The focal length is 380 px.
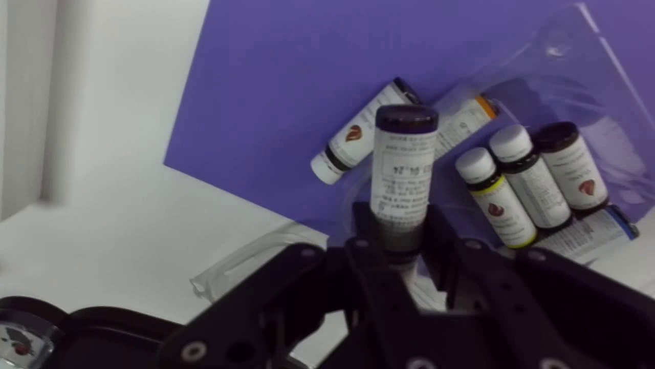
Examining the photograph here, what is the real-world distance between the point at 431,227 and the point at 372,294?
0.207 ft

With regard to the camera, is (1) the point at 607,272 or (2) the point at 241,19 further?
(1) the point at 607,272

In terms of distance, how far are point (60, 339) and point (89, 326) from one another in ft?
0.10

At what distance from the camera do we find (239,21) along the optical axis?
223mm

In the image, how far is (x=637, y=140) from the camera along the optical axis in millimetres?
243

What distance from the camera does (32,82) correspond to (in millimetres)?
231

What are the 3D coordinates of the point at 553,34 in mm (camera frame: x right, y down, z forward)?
(129, -87, 217)

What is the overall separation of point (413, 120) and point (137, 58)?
0.637ft

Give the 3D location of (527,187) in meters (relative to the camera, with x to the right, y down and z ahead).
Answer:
(0.124, 0.001, 0.235)

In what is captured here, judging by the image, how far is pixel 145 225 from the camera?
0.994 ft

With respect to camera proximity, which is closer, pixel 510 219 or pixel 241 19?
pixel 241 19

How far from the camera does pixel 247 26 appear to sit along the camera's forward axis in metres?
0.22

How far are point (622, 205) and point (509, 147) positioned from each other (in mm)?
107

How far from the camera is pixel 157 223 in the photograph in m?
0.30

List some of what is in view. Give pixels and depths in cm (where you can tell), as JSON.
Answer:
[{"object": "text-covered label", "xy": [540, 191], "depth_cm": 23.5}, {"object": "red-brown emblem", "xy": [587, 186], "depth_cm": 23.3}, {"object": "white cap", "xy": [327, 169], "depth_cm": 24.5}, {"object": "yellow band", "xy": [497, 185]}]

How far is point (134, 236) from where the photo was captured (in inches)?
12.16

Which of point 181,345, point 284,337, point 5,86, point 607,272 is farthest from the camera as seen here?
point 607,272

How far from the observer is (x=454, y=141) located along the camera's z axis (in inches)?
8.67
